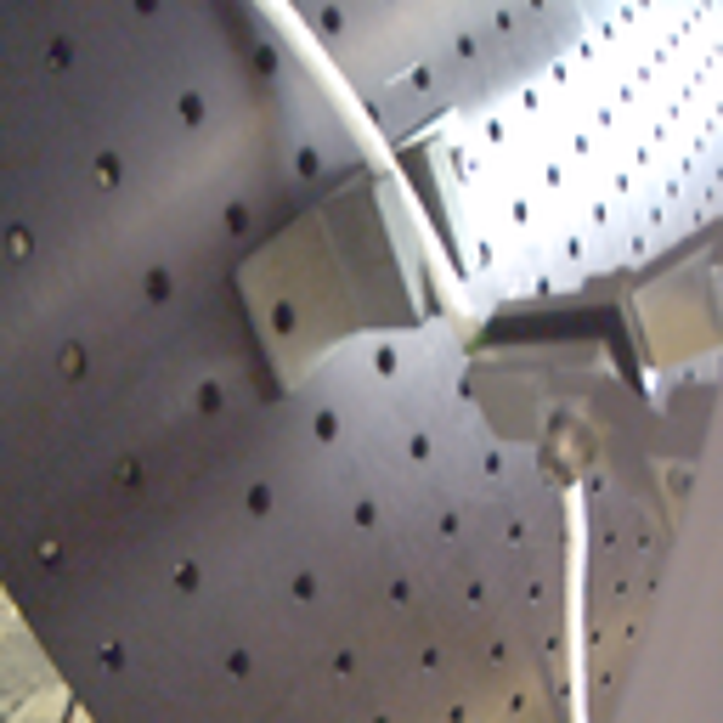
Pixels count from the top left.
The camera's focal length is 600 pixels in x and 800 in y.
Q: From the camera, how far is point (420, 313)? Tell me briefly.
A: Around 5.8 in.
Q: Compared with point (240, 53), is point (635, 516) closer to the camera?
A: nope
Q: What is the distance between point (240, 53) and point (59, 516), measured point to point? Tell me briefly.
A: That's roughly 3.9 in.
